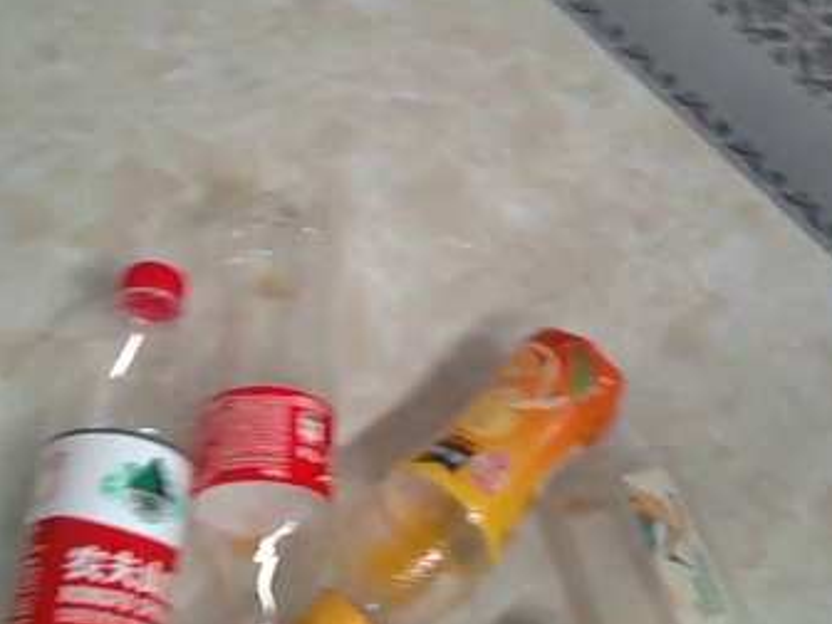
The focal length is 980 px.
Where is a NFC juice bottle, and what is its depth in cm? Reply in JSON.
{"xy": [432, 528], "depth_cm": 42.3}
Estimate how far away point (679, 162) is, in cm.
68.8
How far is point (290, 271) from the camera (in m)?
0.539
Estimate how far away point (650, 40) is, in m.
0.795
